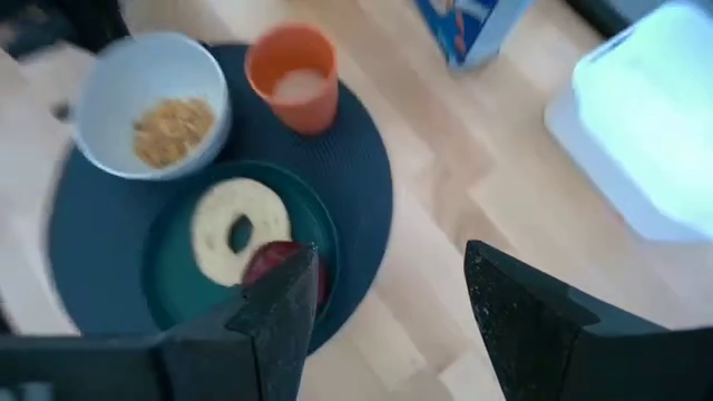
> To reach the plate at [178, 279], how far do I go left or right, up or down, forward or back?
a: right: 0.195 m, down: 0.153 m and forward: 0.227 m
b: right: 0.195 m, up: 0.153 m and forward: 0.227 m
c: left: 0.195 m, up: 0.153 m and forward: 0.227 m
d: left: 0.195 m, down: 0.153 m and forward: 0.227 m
d: left: 0.195 m, down: 0.153 m and forward: 0.227 m
